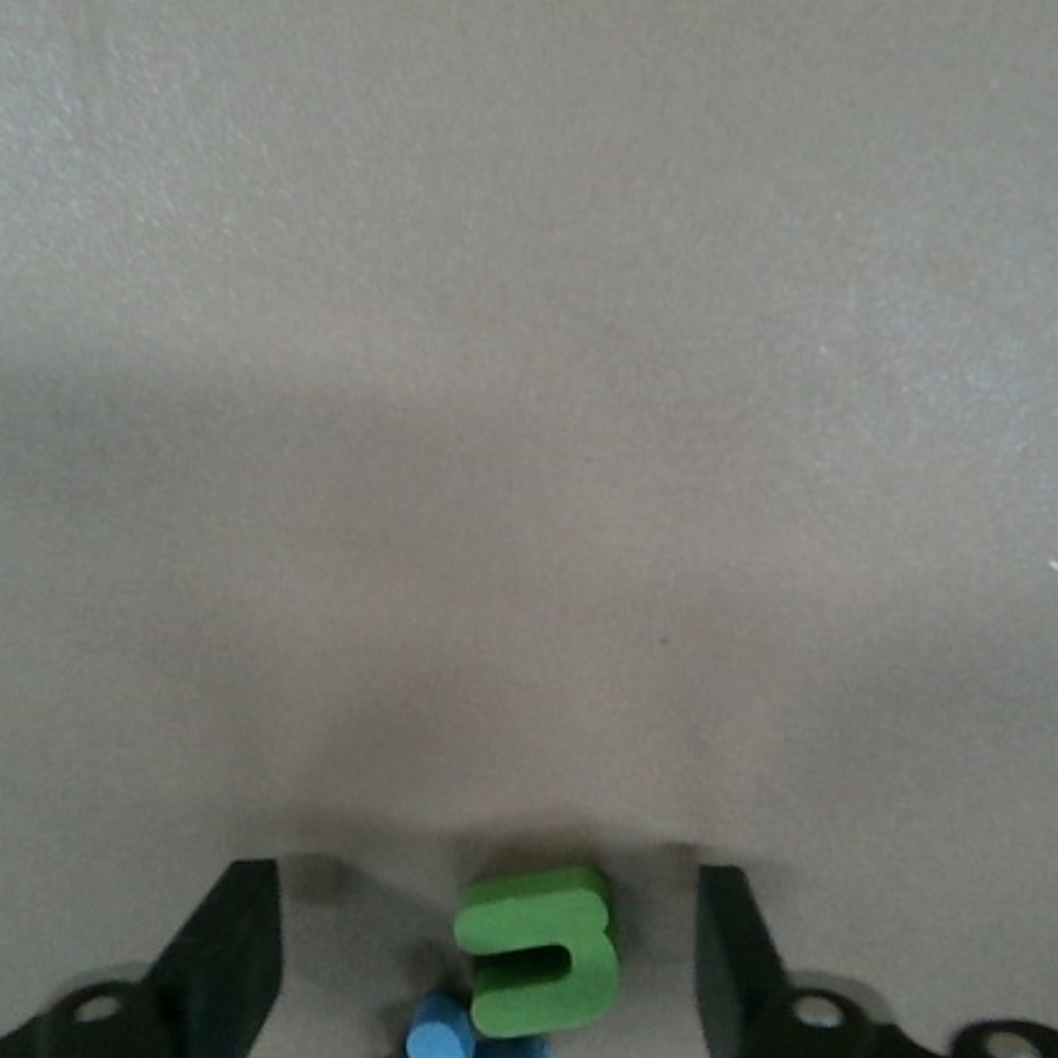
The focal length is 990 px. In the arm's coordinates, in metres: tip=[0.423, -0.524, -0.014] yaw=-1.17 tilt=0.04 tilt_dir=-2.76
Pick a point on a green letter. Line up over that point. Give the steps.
Green letter: pixel (540, 949)
Where the gripper would land: (485, 942)
Error right in the image ≈ 0.009 m
Error up in the image ≈ 0.004 m
Image right, in the arm's axes = (cos(yaw), sin(yaw)) = (cos(-1.17), sin(-1.17)) = (0.390, -0.921)
Image up, in the arm's axes = (-sin(yaw), cos(yaw)) = (0.921, 0.390)
Move = error right × image right + error up × image up = 0.009 × (0.390, -0.921) + 0.004 × (0.921, 0.390) = (0.007, -0.007) m
New position = tip + move = (0.423, -0.524) + (0.007, -0.007) = (0.430, -0.531) m
Distance to move = √(0.007² + (-0.007)²) = 0.010 m
Lined up before moving (within 0.02 m)? 0.010 < 0.02, so yes
